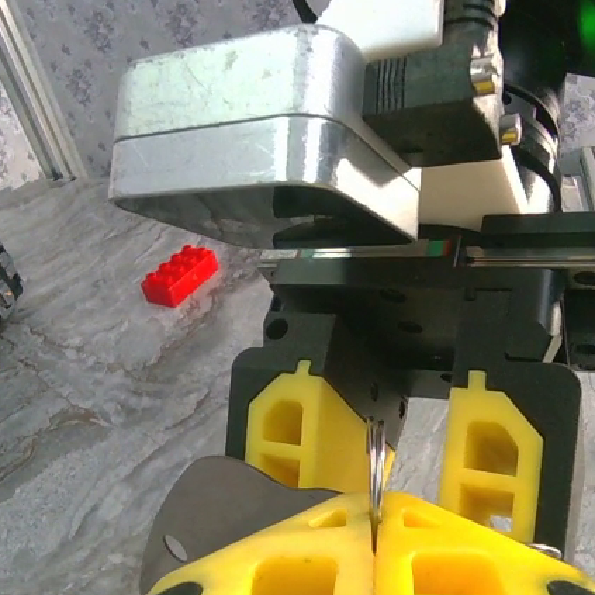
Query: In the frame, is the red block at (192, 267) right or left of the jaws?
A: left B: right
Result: A
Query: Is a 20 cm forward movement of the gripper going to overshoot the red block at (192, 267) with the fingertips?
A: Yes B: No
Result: B
